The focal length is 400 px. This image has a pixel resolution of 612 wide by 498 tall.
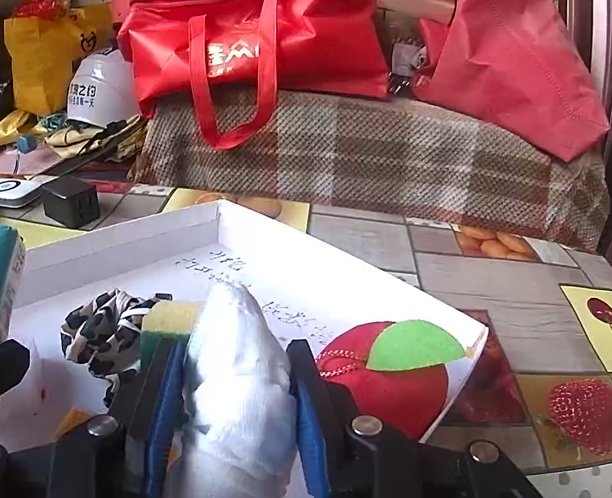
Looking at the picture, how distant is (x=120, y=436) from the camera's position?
6.9cm

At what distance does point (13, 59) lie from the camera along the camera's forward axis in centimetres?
58.5

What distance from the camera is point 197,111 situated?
525mm

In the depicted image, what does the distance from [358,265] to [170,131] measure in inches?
17.29

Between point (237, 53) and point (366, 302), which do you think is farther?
point (237, 53)

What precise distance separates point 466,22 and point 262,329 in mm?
527

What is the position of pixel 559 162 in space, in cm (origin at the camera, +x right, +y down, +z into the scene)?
(36.1, -11.5, 46.6)

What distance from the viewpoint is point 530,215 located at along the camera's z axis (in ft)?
1.640

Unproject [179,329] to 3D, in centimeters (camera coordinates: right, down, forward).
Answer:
(-5.1, 3.4, 15.6)

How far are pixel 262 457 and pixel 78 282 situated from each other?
0.244 m

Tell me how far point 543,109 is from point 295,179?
374mm

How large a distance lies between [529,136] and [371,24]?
10.80 inches

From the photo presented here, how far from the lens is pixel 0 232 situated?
118 millimetres

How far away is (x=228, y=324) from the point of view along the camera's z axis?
0.109 metres

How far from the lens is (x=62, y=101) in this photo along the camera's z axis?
678mm

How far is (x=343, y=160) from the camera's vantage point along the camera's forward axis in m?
0.557

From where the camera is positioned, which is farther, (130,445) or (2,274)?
(2,274)

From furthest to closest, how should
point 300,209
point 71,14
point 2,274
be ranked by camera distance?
point 71,14, point 300,209, point 2,274

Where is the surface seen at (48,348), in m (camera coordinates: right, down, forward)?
(-0.156, 0.063, 0.203)

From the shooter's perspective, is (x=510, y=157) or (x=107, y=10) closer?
(x=510, y=157)

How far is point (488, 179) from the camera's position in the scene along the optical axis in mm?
509

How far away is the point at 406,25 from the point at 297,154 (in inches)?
13.54

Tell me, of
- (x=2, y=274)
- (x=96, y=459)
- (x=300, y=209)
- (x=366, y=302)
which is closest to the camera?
(x=96, y=459)
